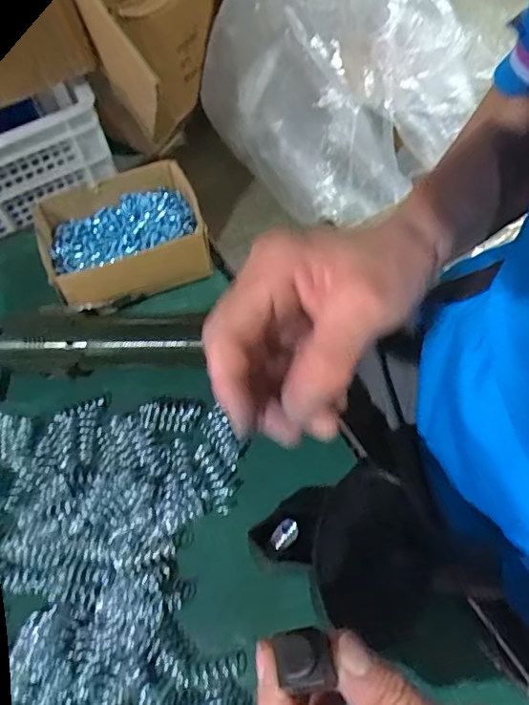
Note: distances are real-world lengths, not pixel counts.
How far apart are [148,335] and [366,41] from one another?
921 millimetres

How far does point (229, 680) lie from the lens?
1.027ft

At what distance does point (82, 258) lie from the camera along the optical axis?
44.3 cm

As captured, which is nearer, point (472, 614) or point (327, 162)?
point (472, 614)

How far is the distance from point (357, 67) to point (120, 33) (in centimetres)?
60.2

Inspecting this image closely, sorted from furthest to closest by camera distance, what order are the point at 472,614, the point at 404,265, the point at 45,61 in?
the point at 45,61 > the point at 472,614 > the point at 404,265

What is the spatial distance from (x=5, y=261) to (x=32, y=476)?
21.2 cm

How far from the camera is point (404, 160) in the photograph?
114.9cm

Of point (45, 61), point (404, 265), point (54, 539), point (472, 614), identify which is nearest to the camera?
point (404, 265)

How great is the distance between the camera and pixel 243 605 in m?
0.33

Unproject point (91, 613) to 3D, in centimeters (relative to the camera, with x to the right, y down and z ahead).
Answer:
(-10.6, 16.0, 32.9)

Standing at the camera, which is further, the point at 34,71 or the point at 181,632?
the point at 34,71

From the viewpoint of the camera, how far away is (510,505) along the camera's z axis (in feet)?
1.05

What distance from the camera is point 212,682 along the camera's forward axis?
313mm

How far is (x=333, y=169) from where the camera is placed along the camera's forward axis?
99.6 centimetres

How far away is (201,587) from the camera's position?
1.116 ft

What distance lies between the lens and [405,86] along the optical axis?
960 mm

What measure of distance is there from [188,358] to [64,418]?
0.328 ft

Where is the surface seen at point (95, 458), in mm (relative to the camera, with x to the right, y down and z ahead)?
(-120, 74, 379)

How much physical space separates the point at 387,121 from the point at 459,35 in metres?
0.18

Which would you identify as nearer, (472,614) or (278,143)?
(472,614)

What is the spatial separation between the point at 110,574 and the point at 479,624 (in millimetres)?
224

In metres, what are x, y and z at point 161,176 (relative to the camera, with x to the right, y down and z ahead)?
(-0.089, -0.152, 0.465)
